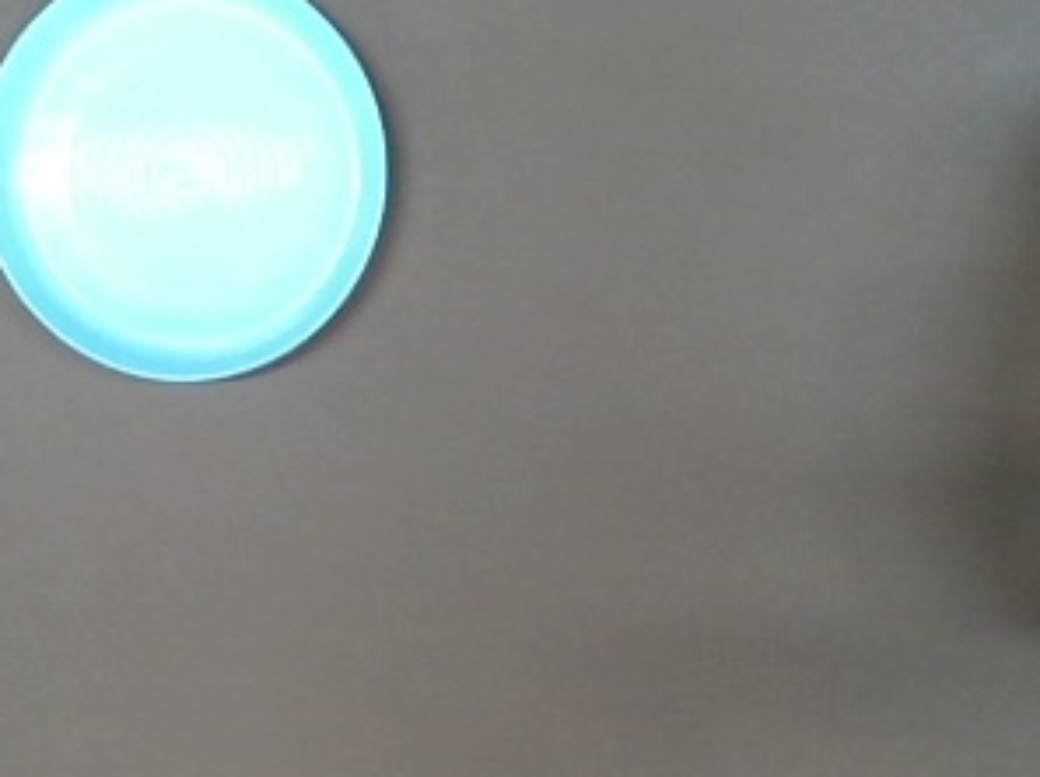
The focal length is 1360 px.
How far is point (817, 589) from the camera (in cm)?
63.6
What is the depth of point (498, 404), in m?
0.63
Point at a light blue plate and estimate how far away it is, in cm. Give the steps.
Position in the image: (180, 159)
Edge pixels: (35, 21), (332, 317)
Size in the image = sqrt((332 - 35)^2 + (317 - 21)^2) = 419 px
Actual size ≈ 18.6 cm
Distance = focal length * actual size / size in the image = 1360 * 18.6 / 419 = 60.4 cm
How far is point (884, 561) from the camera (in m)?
0.63
